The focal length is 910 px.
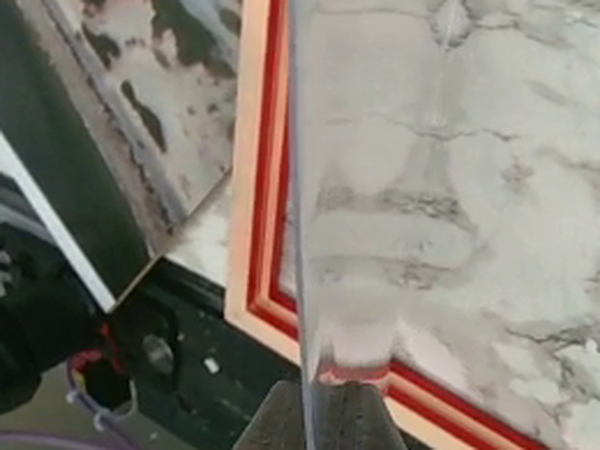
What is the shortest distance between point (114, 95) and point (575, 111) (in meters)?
0.30

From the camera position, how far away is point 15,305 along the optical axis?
0.64 metres

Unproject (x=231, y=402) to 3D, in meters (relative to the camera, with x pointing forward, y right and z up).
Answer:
(0.610, -0.045, -0.120)

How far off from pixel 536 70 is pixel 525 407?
0.17m

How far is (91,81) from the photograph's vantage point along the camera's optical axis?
57.0cm

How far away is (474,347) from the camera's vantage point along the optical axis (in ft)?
1.48

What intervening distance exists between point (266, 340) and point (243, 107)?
140 millimetres

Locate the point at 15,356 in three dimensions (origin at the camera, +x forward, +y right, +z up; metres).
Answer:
(0.607, -0.187, -0.087)

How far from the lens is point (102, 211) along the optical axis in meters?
0.61

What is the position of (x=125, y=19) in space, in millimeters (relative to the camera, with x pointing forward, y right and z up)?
(525, -97, 115)

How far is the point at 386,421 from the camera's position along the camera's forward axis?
11.7 centimetres

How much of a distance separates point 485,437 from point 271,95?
20.3 cm

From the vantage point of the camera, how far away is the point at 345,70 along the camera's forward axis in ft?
1.42

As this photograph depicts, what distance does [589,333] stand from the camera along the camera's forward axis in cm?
40.0

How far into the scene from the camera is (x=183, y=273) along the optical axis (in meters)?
0.59

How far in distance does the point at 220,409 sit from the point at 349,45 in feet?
0.97

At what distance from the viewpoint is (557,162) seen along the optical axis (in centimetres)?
38.0

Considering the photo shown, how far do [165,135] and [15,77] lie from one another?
0.14m
